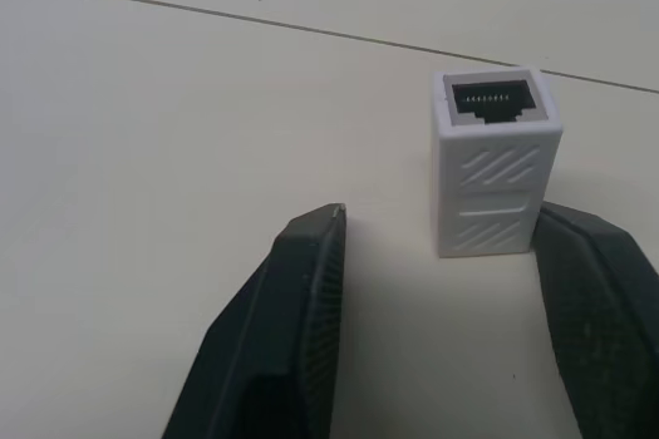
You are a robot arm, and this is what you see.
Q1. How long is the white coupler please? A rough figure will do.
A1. 0.04 m

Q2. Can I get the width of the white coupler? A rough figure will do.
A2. 0.02 m

